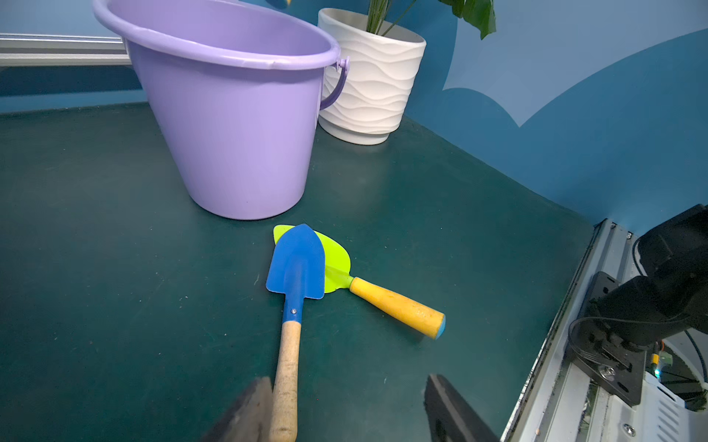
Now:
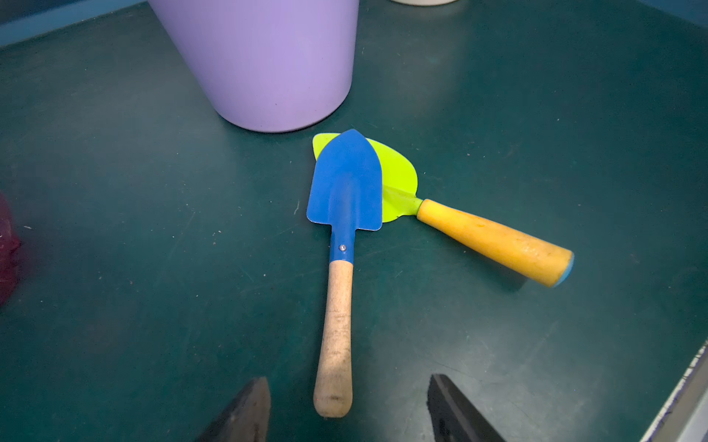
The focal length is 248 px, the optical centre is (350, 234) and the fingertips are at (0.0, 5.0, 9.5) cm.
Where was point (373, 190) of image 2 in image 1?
[318, 268]
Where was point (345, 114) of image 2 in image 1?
[298, 211]
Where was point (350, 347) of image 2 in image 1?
[297, 389]
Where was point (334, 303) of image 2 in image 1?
[285, 354]
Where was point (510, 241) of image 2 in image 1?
[409, 307]
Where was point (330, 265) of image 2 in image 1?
[283, 325]
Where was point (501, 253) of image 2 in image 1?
[403, 316]
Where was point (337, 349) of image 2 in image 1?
[287, 390]
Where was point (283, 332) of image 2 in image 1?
[238, 383]
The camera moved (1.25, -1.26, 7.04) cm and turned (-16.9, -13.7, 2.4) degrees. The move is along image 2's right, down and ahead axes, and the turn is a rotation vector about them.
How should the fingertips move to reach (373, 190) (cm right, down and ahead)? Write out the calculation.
In image 1: (318, 268)
Lens distortion: small
With the camera's turn undone = (318, 268) rotated by (16.9, 13.7, -2.4) degrees = (378, 194)
Disparity in x = 378 - 373 = 5 px, too small to triangulate
Estimated depth ~ 19.5 cm
Right of the camera ~ 1.9 cm
Down from the camera ~ -3.3 cm
Offset = (right, down, depth) - fingertips = (1.9, -3.3, 19.5) - (0.0, 5.0, 9.5) = (1.9, -8.3, 10.0) cm
Would the fingertips close on that exact spot? no
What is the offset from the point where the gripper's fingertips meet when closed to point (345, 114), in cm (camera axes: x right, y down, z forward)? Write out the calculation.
In image 1: (298, 211)
Lens distortion: small, but non-square pixels can throw off triangulation
Estimated depth ~ 25.3 cm
Right of the camera ~ -0.4 cm
Down from the camera ~ -11.5 cm
Offset = (right, down, depth) - fingertips = (-0.4, -11.5, 25.3) - (0.0, 5.0, 9.5) = (-0.4, -16.5, 15.8) cm
Would the fingertips close on that exact spot? no
